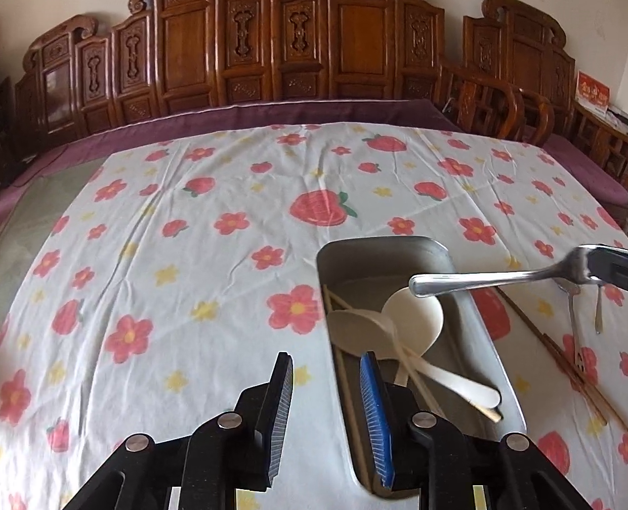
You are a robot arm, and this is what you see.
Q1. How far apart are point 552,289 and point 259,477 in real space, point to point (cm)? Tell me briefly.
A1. Between point 552,289 and point 259,477, the distance is 38.9 cm.

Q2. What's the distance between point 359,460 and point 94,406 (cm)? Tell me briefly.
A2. The vector from point 359,460 to point 94,406 has a length of 23.5 cm.

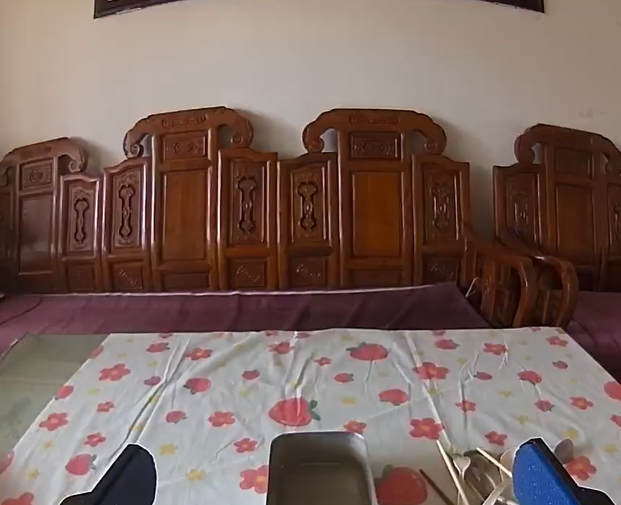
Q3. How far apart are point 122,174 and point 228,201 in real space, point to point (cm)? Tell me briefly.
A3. Between point 122,174 and point 228,201, the distance is 46.1 cm.

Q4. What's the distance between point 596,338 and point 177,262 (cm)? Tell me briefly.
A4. The vector from point 596,338 to point 177,262 has a length of 144.0 cm.

